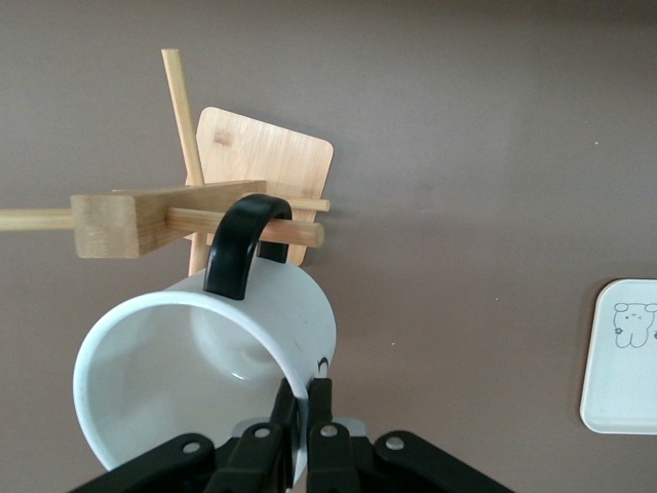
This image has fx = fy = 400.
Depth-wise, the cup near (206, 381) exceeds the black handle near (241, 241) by 71 millimetres.
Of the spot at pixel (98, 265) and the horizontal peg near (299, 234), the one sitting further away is the spot at pixel (98, 265).
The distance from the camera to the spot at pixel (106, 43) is 449 millimetres.
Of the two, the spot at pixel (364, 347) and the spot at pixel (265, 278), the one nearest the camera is the spot at pixel (265, 278).
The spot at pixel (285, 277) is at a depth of 191 millimetres.
